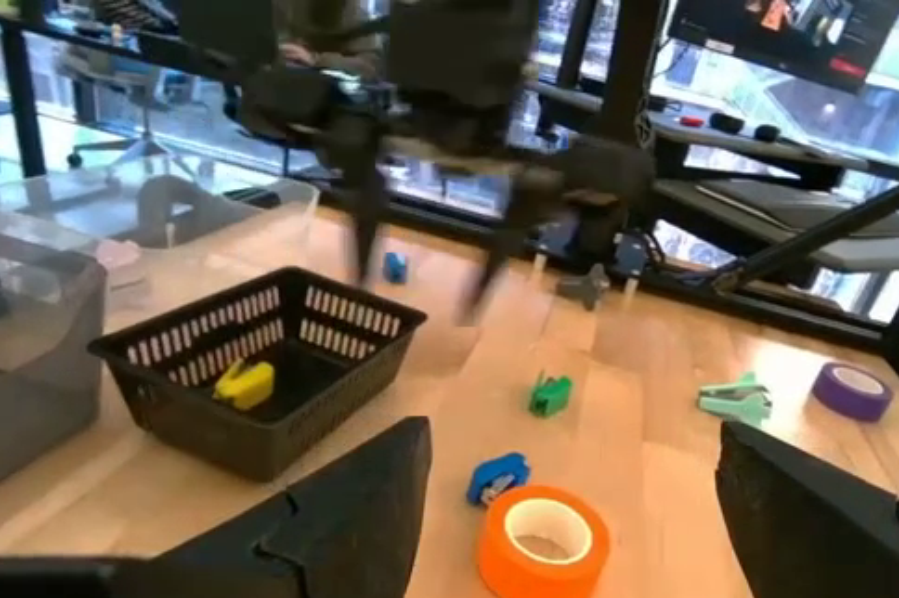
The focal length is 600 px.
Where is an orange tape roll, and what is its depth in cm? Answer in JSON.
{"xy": [543, 539], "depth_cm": 31.8}
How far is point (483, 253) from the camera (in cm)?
70.6
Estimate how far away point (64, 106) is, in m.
3.450
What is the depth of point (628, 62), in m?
0.580
